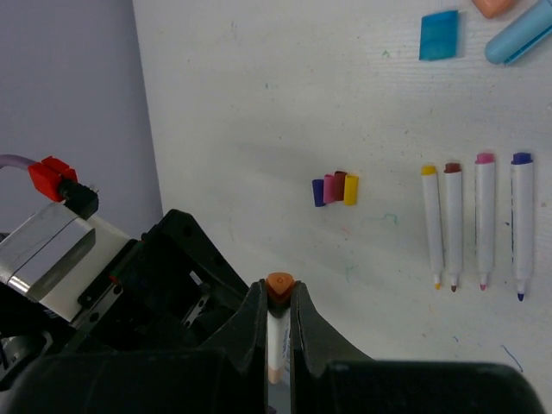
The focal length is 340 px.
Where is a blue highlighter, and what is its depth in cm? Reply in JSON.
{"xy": [530, 29], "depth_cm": 20.1}
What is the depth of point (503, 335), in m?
0.278
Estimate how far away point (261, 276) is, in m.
0.522
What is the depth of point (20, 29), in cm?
53.2
